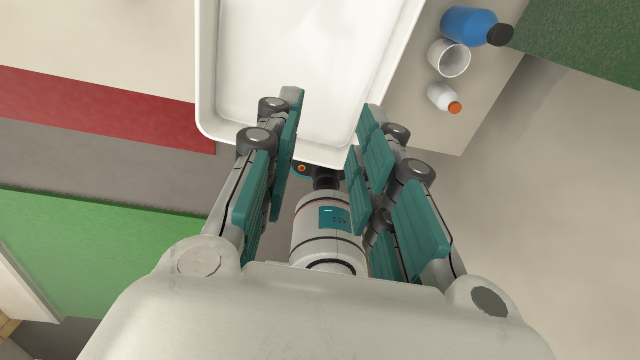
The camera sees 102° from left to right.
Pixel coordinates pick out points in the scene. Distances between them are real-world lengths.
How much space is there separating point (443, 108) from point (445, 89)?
0.049m

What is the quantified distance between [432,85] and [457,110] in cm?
12.9

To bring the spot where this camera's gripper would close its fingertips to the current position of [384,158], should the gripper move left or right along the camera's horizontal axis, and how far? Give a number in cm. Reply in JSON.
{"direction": "right", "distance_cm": 2.3}

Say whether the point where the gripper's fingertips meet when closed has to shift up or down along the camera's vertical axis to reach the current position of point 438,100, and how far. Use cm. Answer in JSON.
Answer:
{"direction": "up", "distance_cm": 18.6}

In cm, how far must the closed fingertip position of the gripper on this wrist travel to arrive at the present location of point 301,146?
64.0

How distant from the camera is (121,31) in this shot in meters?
0.659

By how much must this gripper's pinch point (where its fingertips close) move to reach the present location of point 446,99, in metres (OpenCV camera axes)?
(0.313, -0.183, 0.502)

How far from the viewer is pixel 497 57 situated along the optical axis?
0.688m

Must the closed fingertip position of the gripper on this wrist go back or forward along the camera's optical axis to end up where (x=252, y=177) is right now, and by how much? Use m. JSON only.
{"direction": "back", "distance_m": 0.072}

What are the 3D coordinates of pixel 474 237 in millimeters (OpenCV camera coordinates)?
(564, 210, 950)

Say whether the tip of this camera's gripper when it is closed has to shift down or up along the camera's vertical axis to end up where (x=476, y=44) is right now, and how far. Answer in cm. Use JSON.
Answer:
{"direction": "up", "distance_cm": 25.8}

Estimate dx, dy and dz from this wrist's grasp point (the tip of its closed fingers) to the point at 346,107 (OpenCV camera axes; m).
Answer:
(0.074, -0.192, 0.607)

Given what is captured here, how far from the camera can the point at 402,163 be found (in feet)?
0.330

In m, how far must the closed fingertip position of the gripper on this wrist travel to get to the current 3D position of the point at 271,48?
0.619

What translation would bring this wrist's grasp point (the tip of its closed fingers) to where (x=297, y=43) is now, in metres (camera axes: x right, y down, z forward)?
(-0.060, -0.326, 0.508)

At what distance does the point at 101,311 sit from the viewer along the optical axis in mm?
3195

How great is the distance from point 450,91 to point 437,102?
1.49 inches

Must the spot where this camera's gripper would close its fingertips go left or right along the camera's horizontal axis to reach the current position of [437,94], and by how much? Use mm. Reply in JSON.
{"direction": "right", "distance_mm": 303}

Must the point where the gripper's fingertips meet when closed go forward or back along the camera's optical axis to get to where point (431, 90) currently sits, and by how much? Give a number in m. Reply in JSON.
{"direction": "forward", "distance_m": 0.564}

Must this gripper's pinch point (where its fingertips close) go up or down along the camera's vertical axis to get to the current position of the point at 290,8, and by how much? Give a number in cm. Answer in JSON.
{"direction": "up", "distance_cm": 38.5}
